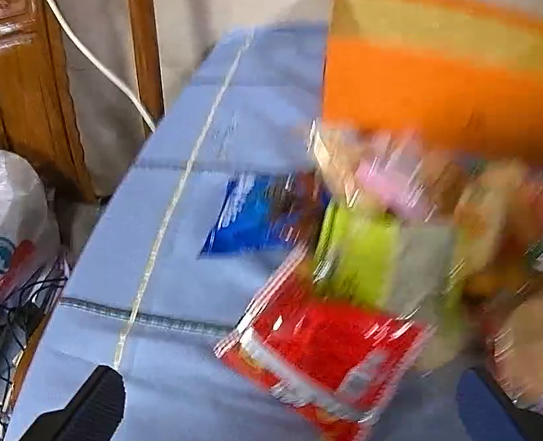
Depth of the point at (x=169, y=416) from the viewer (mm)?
Its depth is about 250 millimetres.

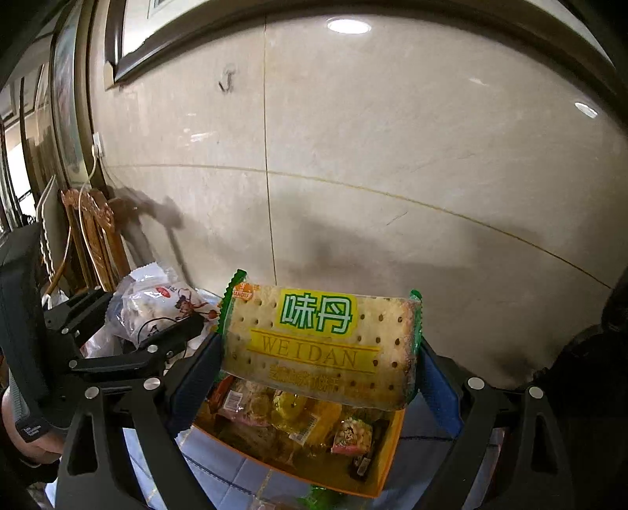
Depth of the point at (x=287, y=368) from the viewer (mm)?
Its depth is about 95 millimetres.

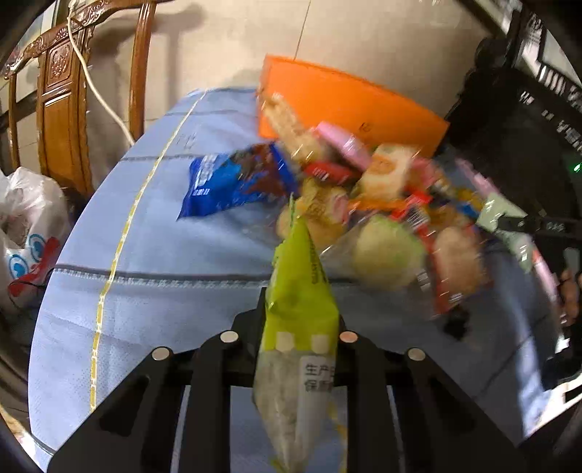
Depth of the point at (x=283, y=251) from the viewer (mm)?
Its depth is about 104 millimetres.

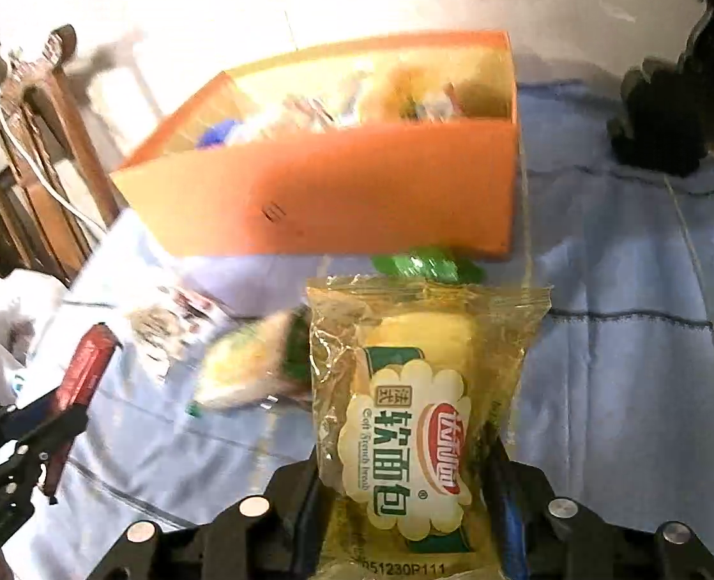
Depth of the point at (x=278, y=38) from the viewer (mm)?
Its depth is about 446 millimetres.

